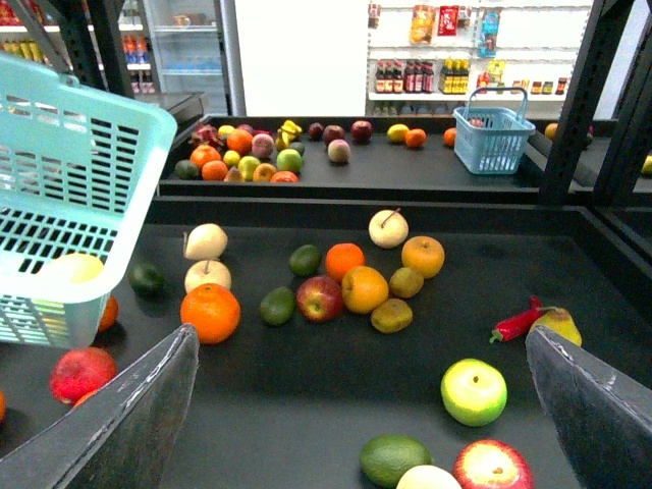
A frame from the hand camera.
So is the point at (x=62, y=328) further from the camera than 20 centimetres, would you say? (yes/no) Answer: Yes
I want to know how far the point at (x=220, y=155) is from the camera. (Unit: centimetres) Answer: Depth: 150.0 centimetres.
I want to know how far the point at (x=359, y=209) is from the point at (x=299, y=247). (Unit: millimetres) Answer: Just about 180 millimetres.
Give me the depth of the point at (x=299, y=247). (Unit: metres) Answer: Around 0.948 metres.
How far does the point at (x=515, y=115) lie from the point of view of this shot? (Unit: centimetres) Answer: 147.9 centimetres, roughly.
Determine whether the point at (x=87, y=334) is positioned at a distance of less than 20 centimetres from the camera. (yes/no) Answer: No
